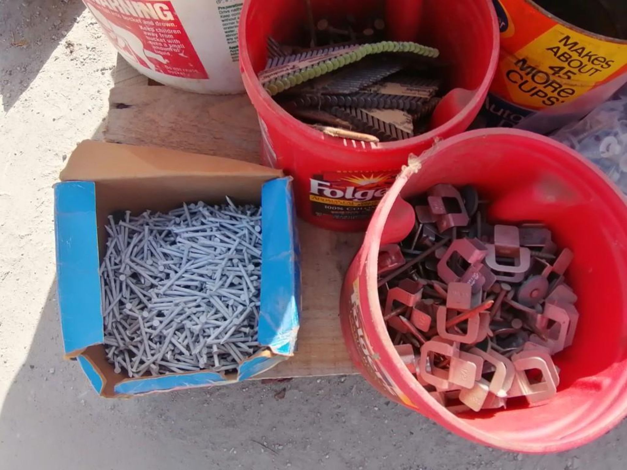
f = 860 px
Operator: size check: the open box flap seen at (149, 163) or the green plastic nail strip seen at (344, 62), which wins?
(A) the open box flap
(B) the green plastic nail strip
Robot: A
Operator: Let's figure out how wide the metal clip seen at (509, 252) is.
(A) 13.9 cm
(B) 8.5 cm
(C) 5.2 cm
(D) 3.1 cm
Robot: D
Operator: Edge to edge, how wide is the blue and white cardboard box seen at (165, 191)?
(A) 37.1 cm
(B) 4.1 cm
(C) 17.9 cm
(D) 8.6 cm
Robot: C
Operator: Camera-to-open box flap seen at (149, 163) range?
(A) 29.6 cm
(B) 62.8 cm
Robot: B
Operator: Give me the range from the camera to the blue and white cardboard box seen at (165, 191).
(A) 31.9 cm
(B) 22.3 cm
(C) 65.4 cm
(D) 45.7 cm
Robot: C
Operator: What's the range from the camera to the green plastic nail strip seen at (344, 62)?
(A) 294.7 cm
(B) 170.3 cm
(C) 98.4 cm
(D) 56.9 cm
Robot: D
